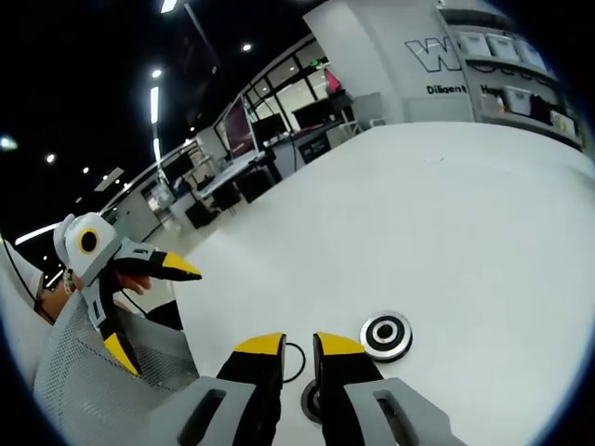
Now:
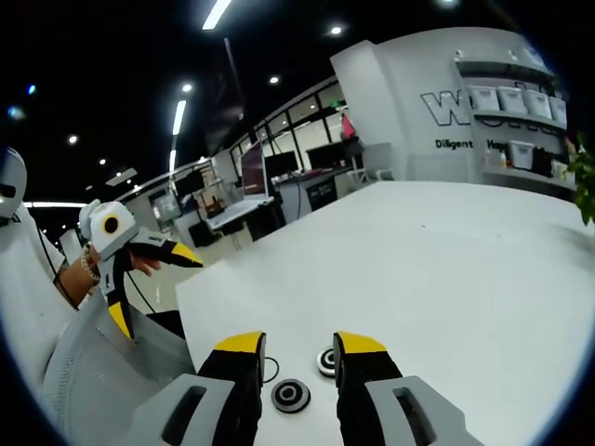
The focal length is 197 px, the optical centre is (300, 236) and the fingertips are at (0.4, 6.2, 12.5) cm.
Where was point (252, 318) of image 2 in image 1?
[258, 288]
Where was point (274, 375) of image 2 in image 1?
[299, 371]
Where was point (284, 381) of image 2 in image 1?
[311, 379]
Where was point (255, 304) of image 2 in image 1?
[257, 271]
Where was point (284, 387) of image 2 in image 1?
[310, 387]
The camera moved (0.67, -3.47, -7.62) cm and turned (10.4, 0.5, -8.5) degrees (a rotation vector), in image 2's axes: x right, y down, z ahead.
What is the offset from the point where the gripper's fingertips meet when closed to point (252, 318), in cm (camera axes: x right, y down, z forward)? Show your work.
Same point in image 1: (258, 288)
Lens distortion: too large to triangulate
Depth by eye ≈ 31.9 cm
Right of the camera ≈ -8.4 cm
Down from the camera ≈ 14.4 cm
From the fingertips = (right, down, depth) − fingertips = (-8.4, 14.4, 31.9) − (0.4, 6.2, 12.5) = (-8.8, 8.2, 19.4) cm
Between the fingers? no
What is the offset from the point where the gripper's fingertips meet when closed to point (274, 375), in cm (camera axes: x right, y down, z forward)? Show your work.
Same point in image 1: (299, 371)
Lens distortion: too large to triangulate
Depth by eye ≈ 20.4 cm
Right of the camera ≈ -3.2 cm
Down from the camera ≈ 17.7 cm
From the fingertips = (right, down, depth) − fingertips = (-3.2, 17.7, 20.4) − (0.4, 6.2, 12.5) = (-3.6, 11.5, 7.9) cm
Between the fingers? no
